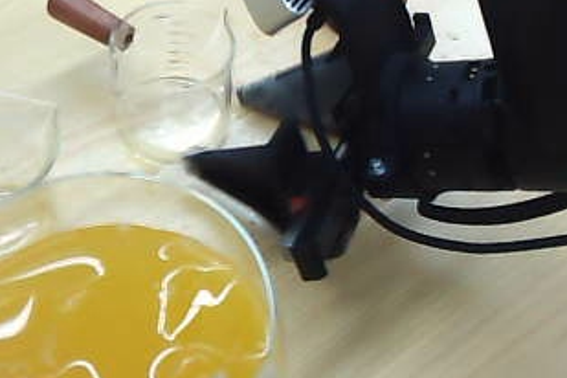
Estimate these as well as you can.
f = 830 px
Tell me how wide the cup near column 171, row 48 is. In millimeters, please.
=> 62 millimeters
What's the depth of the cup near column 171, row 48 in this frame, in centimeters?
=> 47.3 centimeters
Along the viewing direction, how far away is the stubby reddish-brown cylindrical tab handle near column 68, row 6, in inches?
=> 16.6 inches
